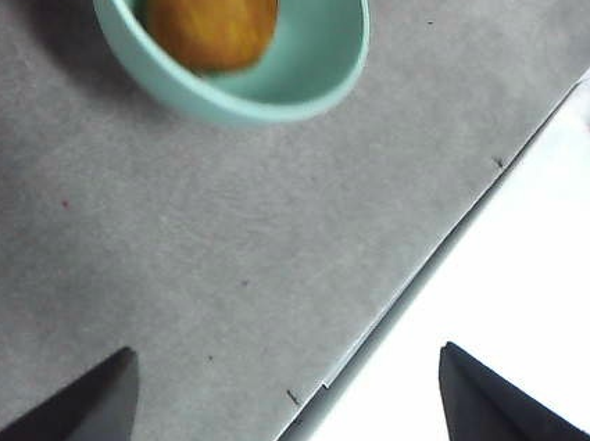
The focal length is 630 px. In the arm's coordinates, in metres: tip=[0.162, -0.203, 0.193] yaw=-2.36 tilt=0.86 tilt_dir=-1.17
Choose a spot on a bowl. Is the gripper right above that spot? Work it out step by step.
Bowl: pixel (310, 68)
Going straight down, the gripper lands at: (130, 436)
Error right in the image ≈ 0.059 m
Error up in the image ≈ 0.168 m
Image right, in the arm's axes = (cos(yaw), sin(yaw)) = (cos(-2.36), sin(-2.36)) = (-0.710, -0.704)
Image up, in the arm's axes = (-sin(yaw), cos(yaw)) = (0.704, -0.710)
Move = error right × image right + error up × image up = 0.059 × (-0.710, -0.704) + 0.168 × (0.704, -0.710) = (0.076, -0.161) m
New position = tip + move = (0.162, -0.203) + (0.076, -0.161) = (0.238, -0.364) m
Length of the move = √(0.076² + (-0.161)²) = 0.178 m
Lined up (within 0.02 m)? 0.178 ≥ 0.02, so no
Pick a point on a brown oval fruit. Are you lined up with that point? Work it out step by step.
Brown oval fruit: pixel (211, 2)
Going straight down, the gripper lands at: (130, 436)
Error right in the image ≈ 0.003 m
Error up in the image ≈ 0.173 m
Image right, in the arm's axes = (cos(yaw), sin(yaw)) = (cos(-2.36), sin(-2.36)) = (-0.710, -0.704)
Image up, in the arm's axes = (-sin(yaw), cos(yaw)) = (0.704, -0.710)
Move = error right × image right + error up × image up = 0.003 × (-0.710, -0.704) + 0.173 × (0.704, -0.710) = (0.120, -0.125) m
New position = tip + move = (0.162, -0.203) + (0.120, -0.125) = (0.282, -0.328) m
Length of the move = √(0.120² + (-0.125)²) = 0.173 m
Lined up (within 0.02 m)? 0.173 ≥ 0.02, so no
